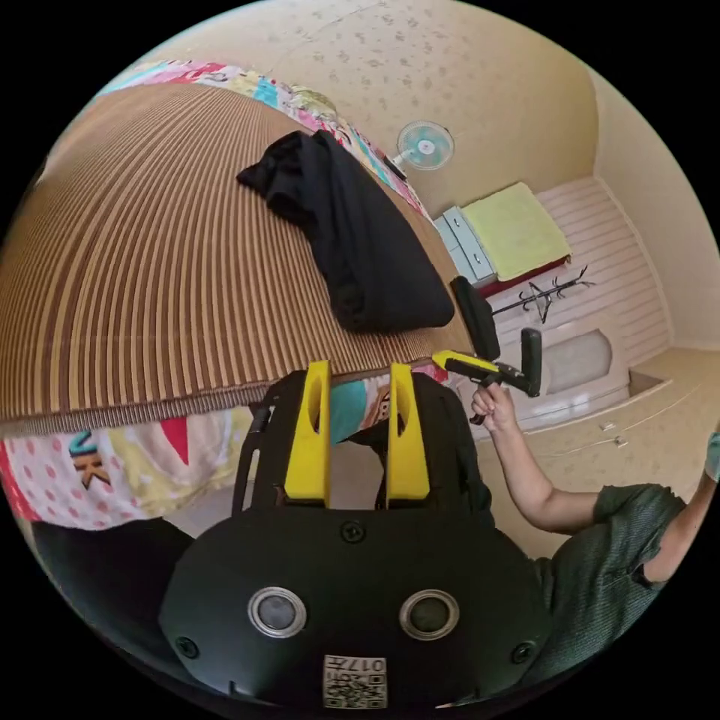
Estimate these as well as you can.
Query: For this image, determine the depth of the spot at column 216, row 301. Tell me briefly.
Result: From the viewpoint of this photo, the spot at column 216, row 301 is 14.3 centimeters away.
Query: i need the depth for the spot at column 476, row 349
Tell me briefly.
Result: The spot at column 476, row 349 lies at roughly 89.4 centimeters from the camera.
